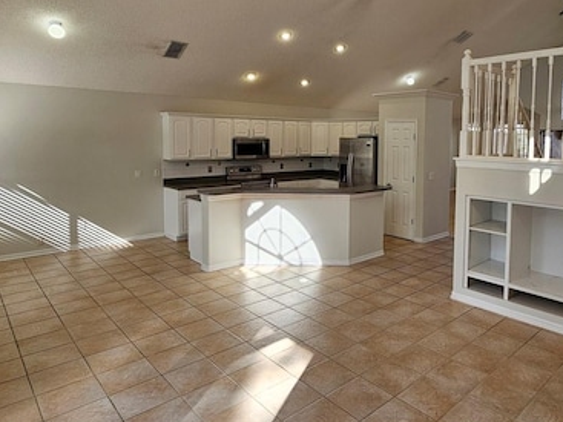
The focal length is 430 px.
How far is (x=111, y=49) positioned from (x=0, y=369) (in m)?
3.97

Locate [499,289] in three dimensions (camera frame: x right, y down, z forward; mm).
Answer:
(2259, 809, 4200)

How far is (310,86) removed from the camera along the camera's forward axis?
822 centimetres

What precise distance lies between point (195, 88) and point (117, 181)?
75.9 inches

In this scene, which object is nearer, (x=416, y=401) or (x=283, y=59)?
(x=416, y=401)

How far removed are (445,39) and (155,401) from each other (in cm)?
721

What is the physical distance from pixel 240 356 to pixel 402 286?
212 centimetres

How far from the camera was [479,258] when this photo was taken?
444cm

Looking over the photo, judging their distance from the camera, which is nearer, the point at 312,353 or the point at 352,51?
the point at 312,353

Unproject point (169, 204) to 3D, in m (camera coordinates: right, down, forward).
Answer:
(-1.75, -0.15, 7.60)

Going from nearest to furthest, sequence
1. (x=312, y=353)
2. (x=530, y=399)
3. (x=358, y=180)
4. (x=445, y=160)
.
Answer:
1. (x=530, y=399)
2. (x=312, y=353)
3. (x=445, y=160)
4. (x=358, y=180)

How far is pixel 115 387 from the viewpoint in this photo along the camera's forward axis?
131 inches

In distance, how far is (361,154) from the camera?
780cm

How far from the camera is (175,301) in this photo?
4.81 m

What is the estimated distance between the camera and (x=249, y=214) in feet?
18.9

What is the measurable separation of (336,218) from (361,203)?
1.34 feet

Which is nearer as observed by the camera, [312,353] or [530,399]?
[530,399]

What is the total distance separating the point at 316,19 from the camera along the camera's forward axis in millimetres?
6023

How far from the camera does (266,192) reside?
18.6 ft

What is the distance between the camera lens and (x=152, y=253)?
264 inches

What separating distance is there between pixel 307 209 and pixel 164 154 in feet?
9.84

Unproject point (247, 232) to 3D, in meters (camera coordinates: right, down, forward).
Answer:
(-0.38, 0.25, 5.83)

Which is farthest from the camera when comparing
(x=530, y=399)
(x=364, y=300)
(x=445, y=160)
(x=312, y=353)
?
(x=445, y=160)
